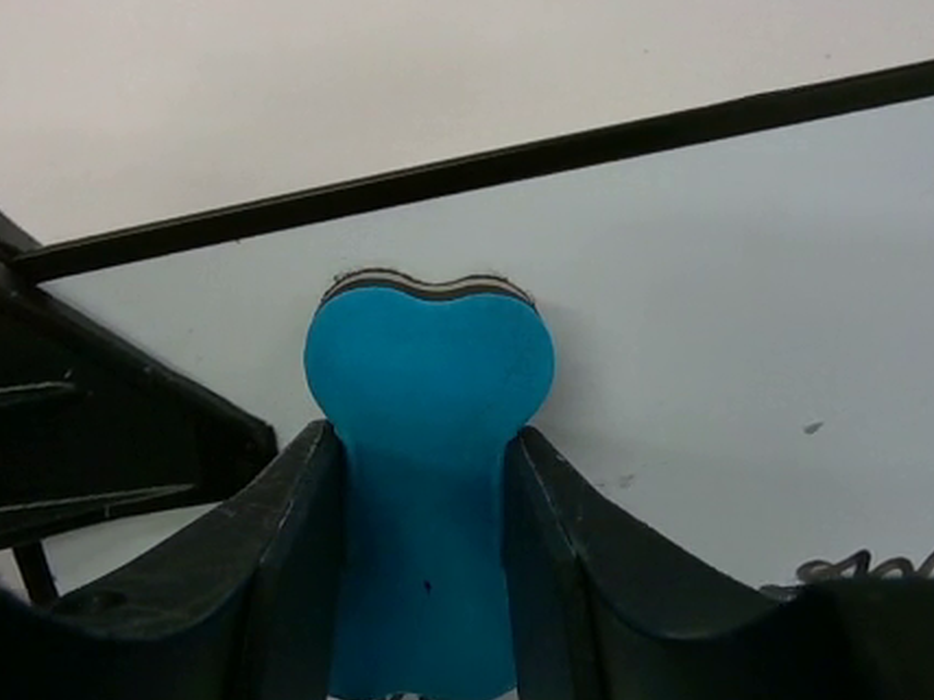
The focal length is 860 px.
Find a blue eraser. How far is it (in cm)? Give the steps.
Position in the image: (426, 371)
Opposite edges: (414, 693), (433, 284)
Span in pixels = √((433 − 414)² + (693 − 284)²) = 409 px
Physical span ≈ 6.8 cm
Distance from the camera = focal length × physical span ÷ span in pixels = 860 × 6.8 ÷ 409 = 14.3 cm
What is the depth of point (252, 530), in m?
0.09
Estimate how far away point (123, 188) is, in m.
0.36
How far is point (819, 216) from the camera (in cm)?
15.1
